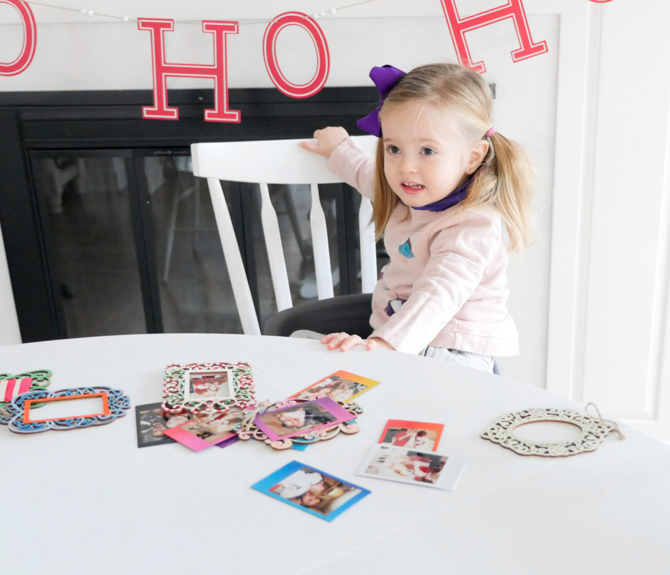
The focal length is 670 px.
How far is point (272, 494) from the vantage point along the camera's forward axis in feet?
1.86

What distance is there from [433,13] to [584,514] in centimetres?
141

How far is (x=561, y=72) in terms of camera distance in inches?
65.2

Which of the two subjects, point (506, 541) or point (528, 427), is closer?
point (506, 541)

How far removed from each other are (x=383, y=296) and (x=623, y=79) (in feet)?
2.84

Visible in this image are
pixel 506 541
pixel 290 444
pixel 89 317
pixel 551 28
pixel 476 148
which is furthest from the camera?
pixel 89 317

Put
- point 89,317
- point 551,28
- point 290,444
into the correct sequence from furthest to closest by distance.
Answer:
point 89,317 > point 551,28 > point 290,444

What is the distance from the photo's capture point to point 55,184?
1.85 m

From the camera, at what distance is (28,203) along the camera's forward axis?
1.83 meters

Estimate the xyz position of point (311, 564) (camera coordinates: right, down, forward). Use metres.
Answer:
(-0.02, 0.20, 0.48)

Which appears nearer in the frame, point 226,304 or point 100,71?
point 100,71

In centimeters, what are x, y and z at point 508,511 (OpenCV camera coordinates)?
(14, 18, 53)

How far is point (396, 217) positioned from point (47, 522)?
3.17 feet

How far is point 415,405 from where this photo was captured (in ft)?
2.33

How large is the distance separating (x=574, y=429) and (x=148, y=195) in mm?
1493

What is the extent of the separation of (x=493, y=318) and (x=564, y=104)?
72 cm

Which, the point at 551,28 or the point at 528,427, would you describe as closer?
the point at 528,427

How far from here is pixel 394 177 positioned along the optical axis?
1.21m

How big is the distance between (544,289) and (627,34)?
667 millimetres

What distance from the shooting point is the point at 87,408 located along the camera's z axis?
0.74 meters

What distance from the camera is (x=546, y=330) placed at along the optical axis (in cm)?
186

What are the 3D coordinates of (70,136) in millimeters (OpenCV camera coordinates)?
(-702, -401, 1768)

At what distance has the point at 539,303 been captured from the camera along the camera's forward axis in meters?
1.84
